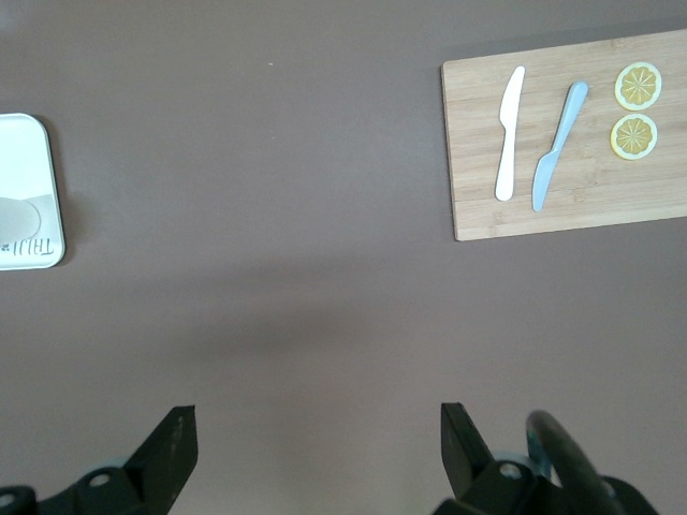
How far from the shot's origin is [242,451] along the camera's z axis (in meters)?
0.646

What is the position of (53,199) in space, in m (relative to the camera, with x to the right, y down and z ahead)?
(-0.423, -0.087, 0.595)

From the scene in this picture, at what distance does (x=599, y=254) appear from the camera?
58.0 cm

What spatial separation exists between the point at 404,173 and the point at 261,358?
343 millimetres

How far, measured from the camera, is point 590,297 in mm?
589

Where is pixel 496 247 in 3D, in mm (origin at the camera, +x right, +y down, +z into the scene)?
(212, -17, 585)

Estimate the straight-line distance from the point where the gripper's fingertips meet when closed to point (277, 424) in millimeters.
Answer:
520

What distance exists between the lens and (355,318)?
608mm

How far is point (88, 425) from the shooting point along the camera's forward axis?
25.61 inches

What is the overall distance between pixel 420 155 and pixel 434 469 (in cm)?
47.4

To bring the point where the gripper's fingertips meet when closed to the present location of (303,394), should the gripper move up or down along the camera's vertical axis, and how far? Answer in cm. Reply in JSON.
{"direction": "down", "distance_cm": 14.5}

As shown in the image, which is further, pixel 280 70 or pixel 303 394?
pixel 303 394

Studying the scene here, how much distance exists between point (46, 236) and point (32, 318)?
0.434ft

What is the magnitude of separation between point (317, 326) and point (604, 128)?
0.475 metres

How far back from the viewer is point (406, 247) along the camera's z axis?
0.590 meters

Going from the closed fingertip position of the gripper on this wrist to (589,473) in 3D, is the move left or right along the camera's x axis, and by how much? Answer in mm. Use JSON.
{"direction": "right", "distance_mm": 69}

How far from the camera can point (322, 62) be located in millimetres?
559

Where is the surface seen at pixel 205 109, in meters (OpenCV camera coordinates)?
(-0.195, -0.207, 0.574)

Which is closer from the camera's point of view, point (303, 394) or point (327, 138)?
point (327, 138)

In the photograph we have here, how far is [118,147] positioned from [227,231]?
0.193 m

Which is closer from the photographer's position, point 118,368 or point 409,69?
point 409,69

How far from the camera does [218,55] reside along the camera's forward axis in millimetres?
563

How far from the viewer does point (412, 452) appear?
2.083ft

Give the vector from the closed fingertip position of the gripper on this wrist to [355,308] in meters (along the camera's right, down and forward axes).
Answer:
(0.025, 0.012, 0.442)
